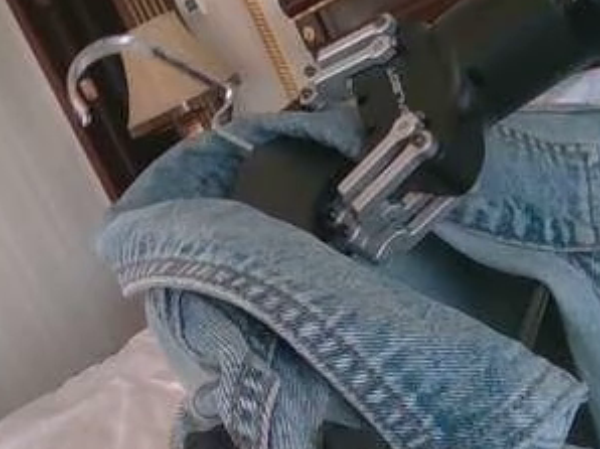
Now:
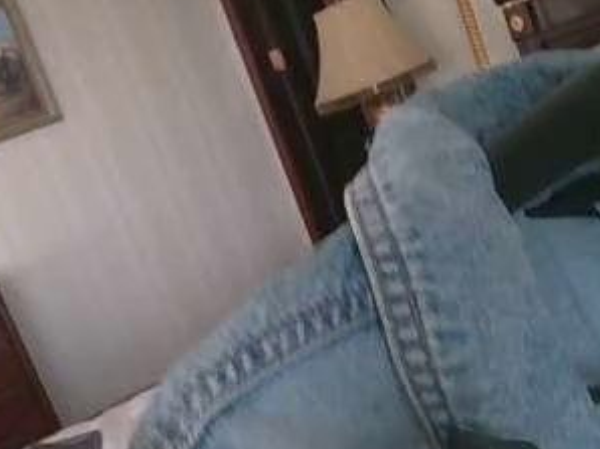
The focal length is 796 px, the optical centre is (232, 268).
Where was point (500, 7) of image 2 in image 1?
[291, 19]
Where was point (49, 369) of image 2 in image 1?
out of view
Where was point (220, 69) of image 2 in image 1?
[31, 102]
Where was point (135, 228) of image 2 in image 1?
out of view
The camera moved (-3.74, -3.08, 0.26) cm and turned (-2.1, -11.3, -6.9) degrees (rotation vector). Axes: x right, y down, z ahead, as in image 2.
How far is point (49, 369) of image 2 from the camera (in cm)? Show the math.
Match in image 1: out of view, so can't triangulate
Depth by eye ≈ 348.8 cm
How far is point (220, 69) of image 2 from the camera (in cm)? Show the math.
Match in image 1: (31, 102)
Lens distortion: small
Without the rotation = (31, 102) rotated by (2.1, 11.3, 6.9) degrees = (213, 63)
Shift in x = 213 − 220 = -7 px, too small to triangulate
Depth by eye ≈ 380.7 cm
